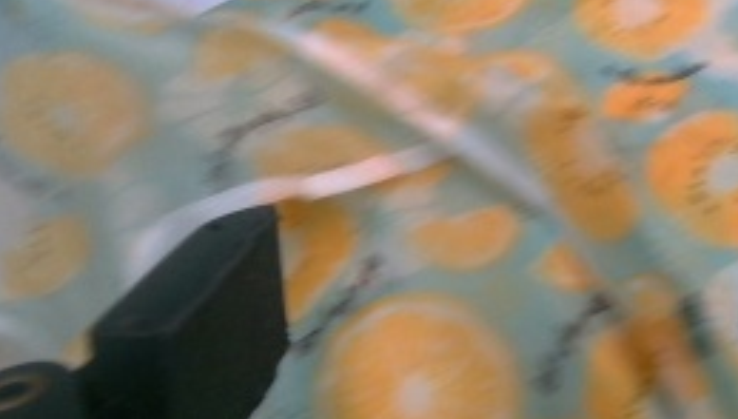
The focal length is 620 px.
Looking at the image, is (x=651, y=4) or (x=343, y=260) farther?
(x=651, y=4)

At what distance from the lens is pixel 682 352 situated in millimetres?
153

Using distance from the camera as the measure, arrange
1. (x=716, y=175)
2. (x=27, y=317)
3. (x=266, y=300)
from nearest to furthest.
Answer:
(x=266, y=300) < (x=716, y=175) < (x=27, y=317)

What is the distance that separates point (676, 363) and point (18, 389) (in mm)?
144

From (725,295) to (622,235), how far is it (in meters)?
0.032

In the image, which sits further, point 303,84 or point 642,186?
point 303,84

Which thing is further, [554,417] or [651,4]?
[651,4]

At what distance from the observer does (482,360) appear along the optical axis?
16.0 centimetres

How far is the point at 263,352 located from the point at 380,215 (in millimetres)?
101

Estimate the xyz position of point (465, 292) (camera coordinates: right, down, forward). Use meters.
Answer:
(0.027, 0.023, 0.170)

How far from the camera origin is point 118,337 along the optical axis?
68 mm

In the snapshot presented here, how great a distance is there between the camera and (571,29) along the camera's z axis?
0.213 meters

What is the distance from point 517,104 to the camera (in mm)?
202

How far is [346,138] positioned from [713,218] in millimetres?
116

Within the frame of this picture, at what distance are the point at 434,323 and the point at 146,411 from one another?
10.7cm

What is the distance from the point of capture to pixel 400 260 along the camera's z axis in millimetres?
180

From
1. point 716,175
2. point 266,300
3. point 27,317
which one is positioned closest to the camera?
point 266,300

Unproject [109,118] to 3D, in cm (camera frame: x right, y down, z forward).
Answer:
(-8.5, -3.0, 22.0)

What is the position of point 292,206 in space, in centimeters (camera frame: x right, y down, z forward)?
(-2.3, -0.1, 19.9)

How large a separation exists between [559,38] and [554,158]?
0.169 ft

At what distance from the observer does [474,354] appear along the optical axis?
0.162 meters

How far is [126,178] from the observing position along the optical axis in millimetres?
212

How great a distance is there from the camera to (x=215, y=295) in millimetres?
78
